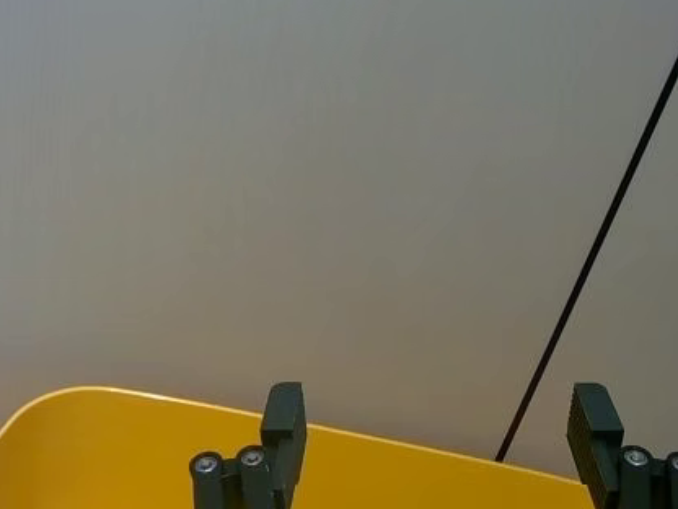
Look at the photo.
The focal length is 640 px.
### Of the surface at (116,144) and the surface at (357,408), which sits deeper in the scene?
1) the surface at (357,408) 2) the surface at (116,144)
1

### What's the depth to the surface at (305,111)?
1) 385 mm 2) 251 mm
2

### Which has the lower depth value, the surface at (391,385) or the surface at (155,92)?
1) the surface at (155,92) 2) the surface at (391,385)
1

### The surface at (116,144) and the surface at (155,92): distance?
27 mm

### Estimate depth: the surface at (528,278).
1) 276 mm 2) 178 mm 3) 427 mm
1

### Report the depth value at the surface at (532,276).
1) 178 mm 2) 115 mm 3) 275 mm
3

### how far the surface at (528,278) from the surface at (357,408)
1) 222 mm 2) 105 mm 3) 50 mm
2

